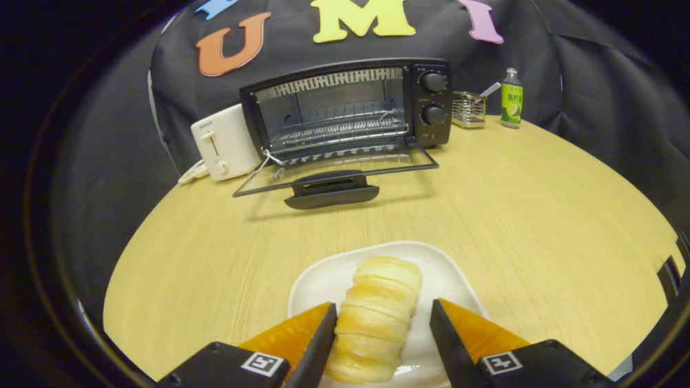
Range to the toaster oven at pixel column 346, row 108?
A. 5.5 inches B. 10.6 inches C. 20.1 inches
C
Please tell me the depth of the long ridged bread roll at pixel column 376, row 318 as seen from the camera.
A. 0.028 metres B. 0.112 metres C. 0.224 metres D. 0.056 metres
B
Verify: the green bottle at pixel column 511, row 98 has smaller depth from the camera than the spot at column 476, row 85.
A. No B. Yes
B
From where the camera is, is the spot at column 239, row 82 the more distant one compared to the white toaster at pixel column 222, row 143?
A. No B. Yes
B
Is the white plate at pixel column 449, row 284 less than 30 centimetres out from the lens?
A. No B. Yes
B
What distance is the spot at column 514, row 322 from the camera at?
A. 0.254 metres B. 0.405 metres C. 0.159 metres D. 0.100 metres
D
